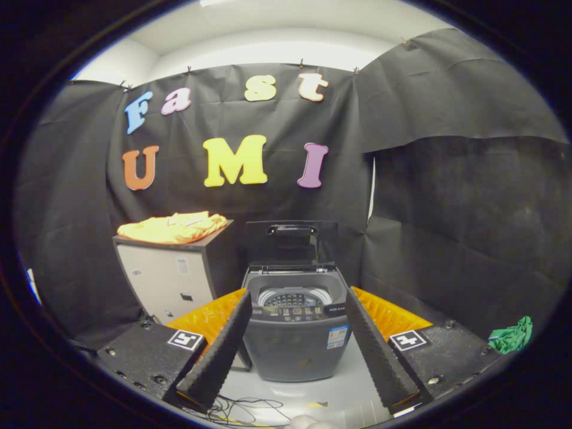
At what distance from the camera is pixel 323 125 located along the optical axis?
1040 millimetres

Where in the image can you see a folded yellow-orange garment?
(173, 228)

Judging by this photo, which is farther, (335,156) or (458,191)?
(335,156)

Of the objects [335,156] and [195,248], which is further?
[335,156]

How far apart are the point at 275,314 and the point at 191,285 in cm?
28.3

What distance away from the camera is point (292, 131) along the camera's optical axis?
105.1cm

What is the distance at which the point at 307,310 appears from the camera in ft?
1.794

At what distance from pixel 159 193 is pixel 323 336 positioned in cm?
129.4

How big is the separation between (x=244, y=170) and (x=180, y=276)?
0.784 m

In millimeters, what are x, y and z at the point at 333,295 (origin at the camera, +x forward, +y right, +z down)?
(706, 189, 384)

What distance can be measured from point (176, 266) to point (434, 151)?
1.069 metres

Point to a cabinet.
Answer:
(168, 280)

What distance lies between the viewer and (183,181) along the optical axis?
108.1cm

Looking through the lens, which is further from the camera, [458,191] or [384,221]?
[384,221]

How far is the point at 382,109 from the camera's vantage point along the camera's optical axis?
704 mm

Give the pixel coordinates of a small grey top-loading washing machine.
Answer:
(297, 333)

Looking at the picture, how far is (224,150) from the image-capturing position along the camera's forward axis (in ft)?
3.451

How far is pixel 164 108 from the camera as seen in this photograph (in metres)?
0.925

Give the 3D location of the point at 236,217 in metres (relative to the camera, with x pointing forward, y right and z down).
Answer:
(1.149, -0.305, 0.022)

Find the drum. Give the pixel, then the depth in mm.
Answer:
(294, 298), 772 mm

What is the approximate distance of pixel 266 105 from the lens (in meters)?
0.997

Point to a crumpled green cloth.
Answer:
(511,336)
